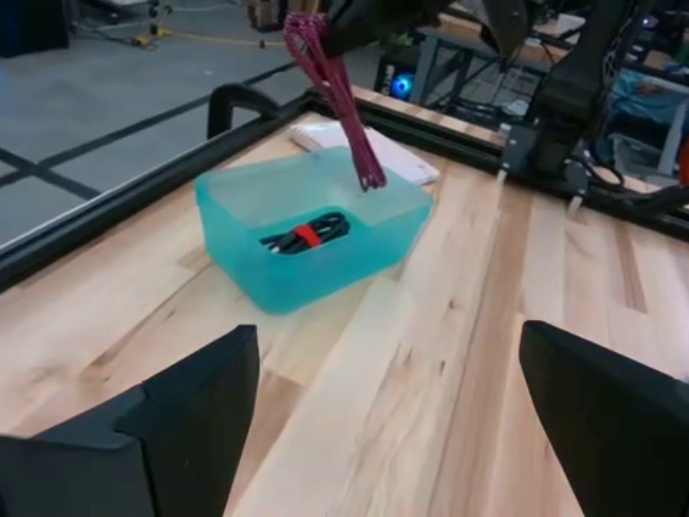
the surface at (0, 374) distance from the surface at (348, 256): 24 cm.
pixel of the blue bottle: Not in this picture.
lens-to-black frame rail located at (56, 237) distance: 37 cm.
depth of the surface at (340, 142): 63 cm.
